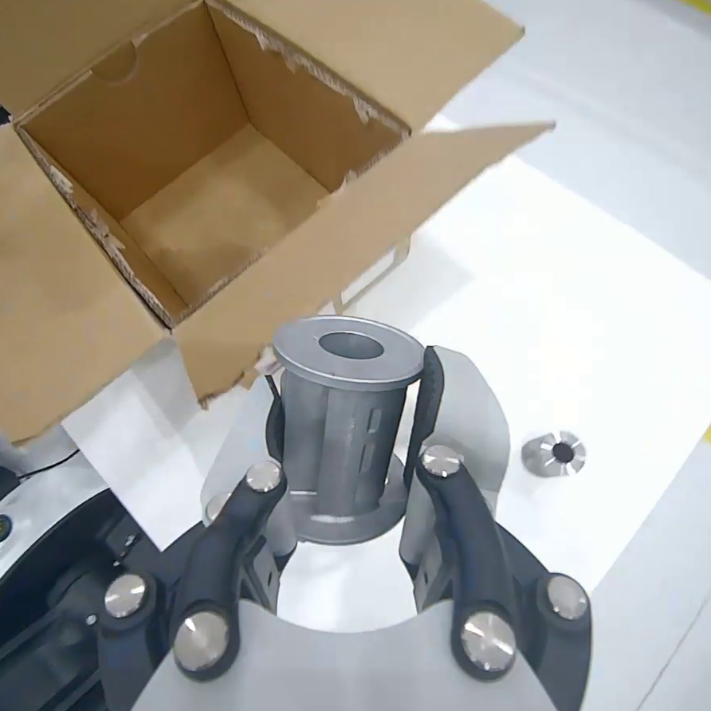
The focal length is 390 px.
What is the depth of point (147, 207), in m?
0.49
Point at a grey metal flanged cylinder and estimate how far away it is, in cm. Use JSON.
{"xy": [347, 377], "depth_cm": 9.9}
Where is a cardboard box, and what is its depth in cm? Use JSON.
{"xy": [202, 163], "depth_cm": 50.3}
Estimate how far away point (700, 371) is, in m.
0.38
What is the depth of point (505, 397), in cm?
38.9
